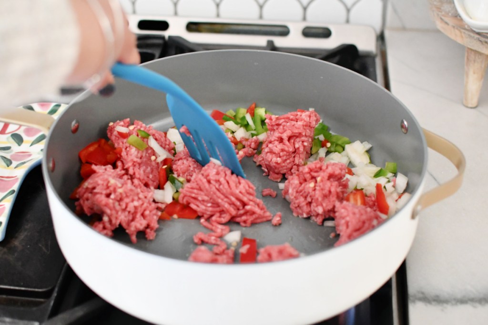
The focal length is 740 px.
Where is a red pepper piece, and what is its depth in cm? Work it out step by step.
Pixel: (180, 210)
Edge pixels: (166, 206), (198, 215)
Size in the image = sqrt((198 - 166)^2 + (215 - 206)^2) = 33 px
True size: about 2.5 cm
Depth = focal length * true size / size in the image = 740 * 2.5 / 33 = 56.1 cm
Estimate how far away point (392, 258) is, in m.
0.461
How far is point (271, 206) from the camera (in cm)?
56.5
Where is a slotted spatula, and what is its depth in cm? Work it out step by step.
Pixel: (187, 118)
Edge pixels: (117, 63), (244, 175)
Size in the image = sqrt((244 - 117)^2 + (175 - 63)^2) = 169 px
True size: about 12.6 cm
Depth = focal length * true size / size in the image = 740 * 12.6 / 169 = 55.2 cm
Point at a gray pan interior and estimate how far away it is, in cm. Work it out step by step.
Pixel: (238, 91)
Edge pixels: (47, 141), (417, 123)
Size in the image = sqrt((417 - 47)^2 + (141 - 123)^2) = 370 px
True size: about 30.6 cm
Depth = focal length * true size / size in the image = 740 * 30.6 / 370 = 61.2 cm
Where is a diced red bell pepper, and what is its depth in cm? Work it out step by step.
Pixel: (98, 153)
Edge pixels: (78, 153), (118, 153)
Size in the image = 118 - 78 = 40 px
True size: about 3.2 cm
Depth = focal length * true size / size in the image = 740 * 3.2 / 40 = 59.2 cm
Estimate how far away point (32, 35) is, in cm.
40.2
